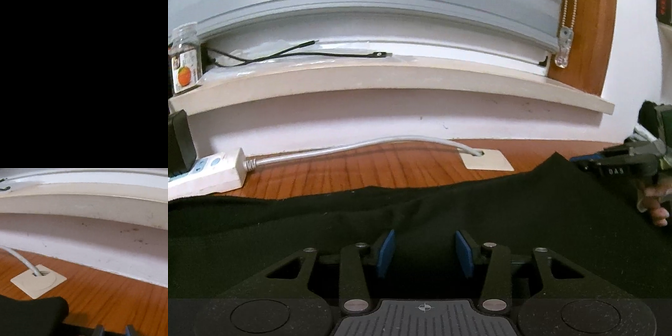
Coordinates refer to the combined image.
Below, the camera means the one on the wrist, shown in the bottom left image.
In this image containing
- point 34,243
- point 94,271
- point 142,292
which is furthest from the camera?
point 34,243

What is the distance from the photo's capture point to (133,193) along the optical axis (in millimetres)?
186

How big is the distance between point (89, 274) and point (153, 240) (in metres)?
0.10

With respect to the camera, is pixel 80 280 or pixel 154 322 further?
pixel 80 280

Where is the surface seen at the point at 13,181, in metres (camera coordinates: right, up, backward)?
(-0.167, 0.168, -0.402)

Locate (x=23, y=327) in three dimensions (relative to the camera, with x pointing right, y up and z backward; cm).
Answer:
(-4.9, -5.5, -13.2)

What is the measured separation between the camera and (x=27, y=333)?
127 millimetres

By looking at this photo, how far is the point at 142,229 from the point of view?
0.683 feet

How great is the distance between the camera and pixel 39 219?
0.978 ft

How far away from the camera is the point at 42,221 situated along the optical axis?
297 millimetres

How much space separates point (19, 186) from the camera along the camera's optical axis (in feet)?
1.12

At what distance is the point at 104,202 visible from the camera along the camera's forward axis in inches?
7.00

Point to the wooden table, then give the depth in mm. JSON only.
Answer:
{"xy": [161, 304], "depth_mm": 190}

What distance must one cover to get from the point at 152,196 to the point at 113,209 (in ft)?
0.14

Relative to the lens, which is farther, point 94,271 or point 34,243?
point 34,243

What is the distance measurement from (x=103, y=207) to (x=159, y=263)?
0.09 meters

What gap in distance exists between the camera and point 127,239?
223mm

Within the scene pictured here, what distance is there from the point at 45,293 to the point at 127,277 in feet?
0.35
